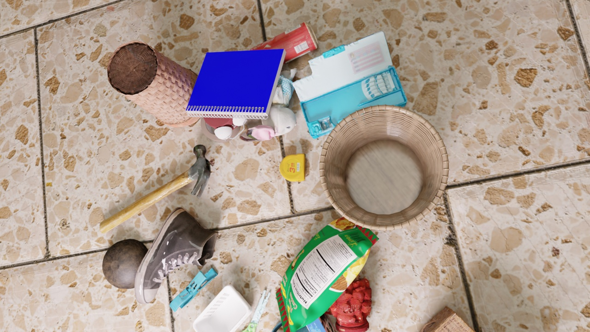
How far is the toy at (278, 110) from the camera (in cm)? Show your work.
Opposite edges: (288, 77), (246, 141)
True span parallel to the image plane: about 17.7 cm
Span in pixels = sqrt((288 - 246)^2 + (141 - 77)^2) = 77 px
Focal length: about 420 px
Depth = focal length * true span / span in pixels = 420 * 17.7 / 77 = 96.5 cm
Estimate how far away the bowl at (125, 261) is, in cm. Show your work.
Opposite edges: (134, 239), (116, 287)
True span parallel to the image plane: about 12.4 cm
Span in pixels = sqrt((134 - 116)^2 + (287 - 239)^2) = 51 px
Depth = focal length * true span / span in pixels = 420 * 12.4 / 51 = 102.1 cm
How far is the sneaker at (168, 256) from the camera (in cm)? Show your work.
Opposite edges: (197, 221), (139, 302)
True span parallel to the image plane: about 23.2 cm
Span in pixels = sqrt((197 - 139)^2 + (302 - 221)^2) = 100 px
Depth = focal length * true span / span in pixels = 420 * 23.2 / 100 = 97.4 cm
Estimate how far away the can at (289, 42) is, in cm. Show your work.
Opposite edges: (252, 49), (307, 23)
True span parallel to the image plane: about 14.6 cm
Span in pixels = sqrt((307 - 252)^2 + (49 - 23)^2) = 61 px
Depth = focal length * true span / span in pixels = 420 * 14.6 / 61 = 100.5 cm
